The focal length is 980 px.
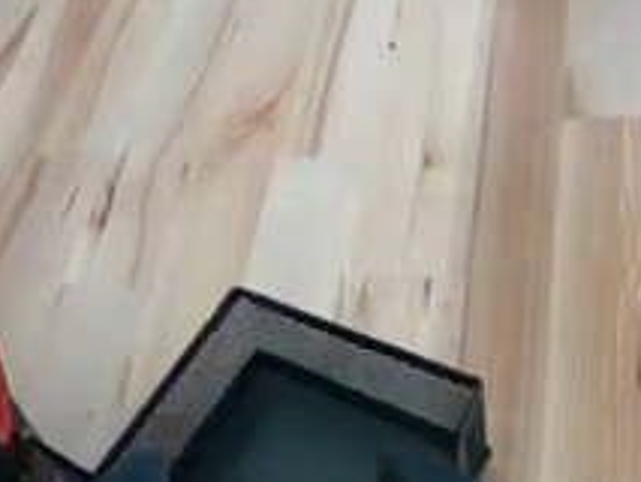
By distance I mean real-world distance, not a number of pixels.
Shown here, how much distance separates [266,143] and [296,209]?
0.050m

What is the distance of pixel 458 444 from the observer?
1.155ft

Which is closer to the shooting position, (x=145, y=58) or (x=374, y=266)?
(x=374, y=266)

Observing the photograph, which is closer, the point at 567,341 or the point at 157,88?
the point at 567,341

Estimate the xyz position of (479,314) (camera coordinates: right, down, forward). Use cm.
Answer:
(6.4, 3.1, 41.1)

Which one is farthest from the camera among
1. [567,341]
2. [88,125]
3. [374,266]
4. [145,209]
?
[88,125]

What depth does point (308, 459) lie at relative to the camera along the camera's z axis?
0.369 m

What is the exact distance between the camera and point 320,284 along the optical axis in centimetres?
43.2

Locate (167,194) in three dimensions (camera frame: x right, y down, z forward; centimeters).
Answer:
(-7.7, -2.3, 48.2)

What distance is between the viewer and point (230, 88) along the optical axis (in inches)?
20.74

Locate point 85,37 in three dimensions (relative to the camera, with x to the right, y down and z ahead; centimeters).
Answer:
(-14.0, -12.0, 57.6)

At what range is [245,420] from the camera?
0.379m

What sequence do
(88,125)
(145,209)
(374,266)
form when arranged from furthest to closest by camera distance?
(88,125) → (145,209) → (374,266)

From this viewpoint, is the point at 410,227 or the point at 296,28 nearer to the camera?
the point at 410,227

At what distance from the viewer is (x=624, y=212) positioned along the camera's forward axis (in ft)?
1.437

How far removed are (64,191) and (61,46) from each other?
12.2 cm

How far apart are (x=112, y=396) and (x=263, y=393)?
0.227ft

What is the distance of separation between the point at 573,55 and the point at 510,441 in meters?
0.219

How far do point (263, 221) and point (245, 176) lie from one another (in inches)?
1.28

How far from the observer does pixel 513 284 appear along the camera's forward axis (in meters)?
0.420

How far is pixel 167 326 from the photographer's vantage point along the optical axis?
0.427 m

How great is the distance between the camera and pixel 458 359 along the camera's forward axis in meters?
0.399

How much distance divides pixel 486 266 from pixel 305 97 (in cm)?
14.3
